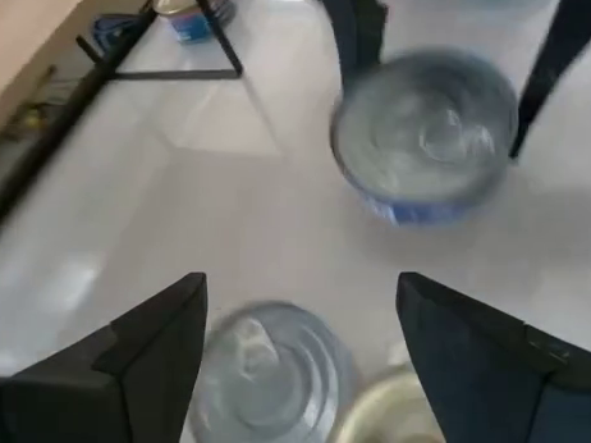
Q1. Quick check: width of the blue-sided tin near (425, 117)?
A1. 9.1 centimetres

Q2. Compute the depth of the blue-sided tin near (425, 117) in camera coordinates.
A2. 21.5 centimetres

